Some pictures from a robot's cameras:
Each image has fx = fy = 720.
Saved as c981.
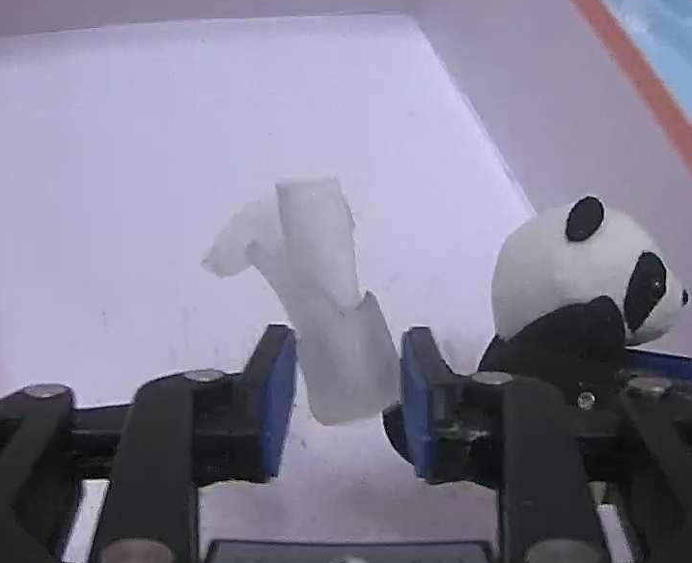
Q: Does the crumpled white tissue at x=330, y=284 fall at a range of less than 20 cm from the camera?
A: yes
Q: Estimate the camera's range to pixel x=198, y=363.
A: 28.9 cm
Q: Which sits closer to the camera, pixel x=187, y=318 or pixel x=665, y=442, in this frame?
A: pixel x=665, y=442
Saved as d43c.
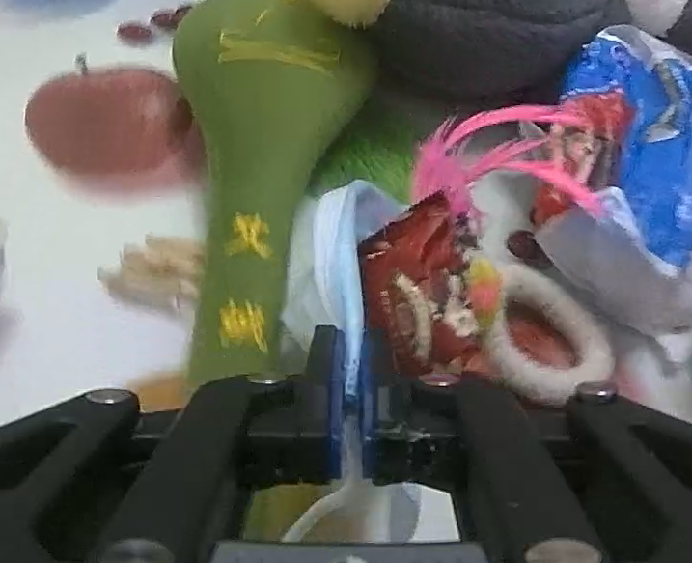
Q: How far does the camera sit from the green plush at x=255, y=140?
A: 29.0 cm
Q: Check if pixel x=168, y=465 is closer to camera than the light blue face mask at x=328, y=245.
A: yes
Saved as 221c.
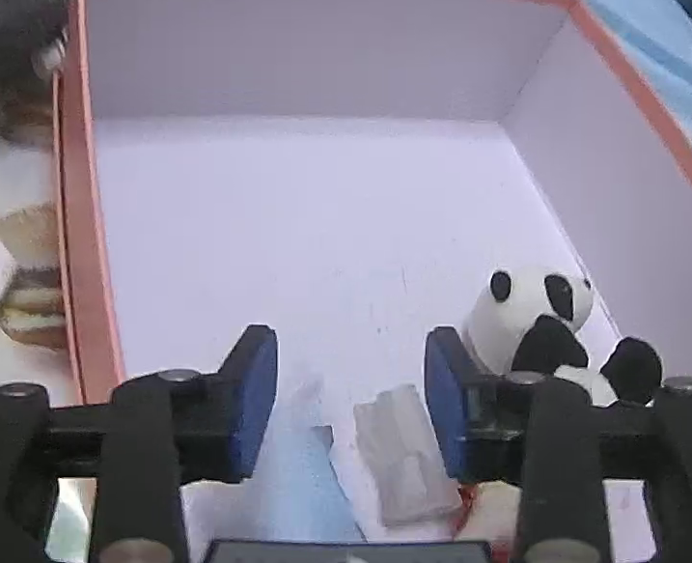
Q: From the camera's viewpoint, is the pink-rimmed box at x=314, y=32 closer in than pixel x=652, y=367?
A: no
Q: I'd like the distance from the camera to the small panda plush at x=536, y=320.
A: 33.8 cm
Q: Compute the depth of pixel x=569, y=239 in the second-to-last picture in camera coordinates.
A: 27.9 cm
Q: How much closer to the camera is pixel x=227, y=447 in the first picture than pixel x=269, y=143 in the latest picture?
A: 32.1 cm
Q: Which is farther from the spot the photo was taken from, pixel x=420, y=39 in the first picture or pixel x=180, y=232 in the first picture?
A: pixel x=420, y=39 in the first picture
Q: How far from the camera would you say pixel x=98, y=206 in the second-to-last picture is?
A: 30.1 cm
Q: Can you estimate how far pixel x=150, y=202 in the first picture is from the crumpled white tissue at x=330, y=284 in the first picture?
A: 17.4 cm
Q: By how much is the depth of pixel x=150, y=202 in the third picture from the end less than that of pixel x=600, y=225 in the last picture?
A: 11.7 cm
